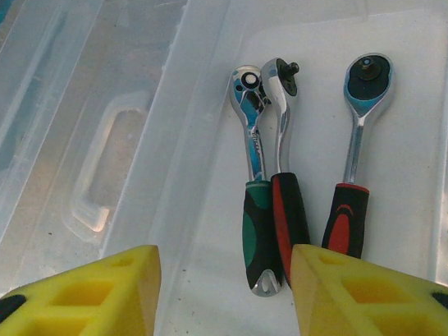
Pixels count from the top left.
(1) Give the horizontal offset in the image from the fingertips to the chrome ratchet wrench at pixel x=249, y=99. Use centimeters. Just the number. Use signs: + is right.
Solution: 1.8
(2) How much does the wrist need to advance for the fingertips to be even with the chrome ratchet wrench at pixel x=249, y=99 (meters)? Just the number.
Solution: 0.147
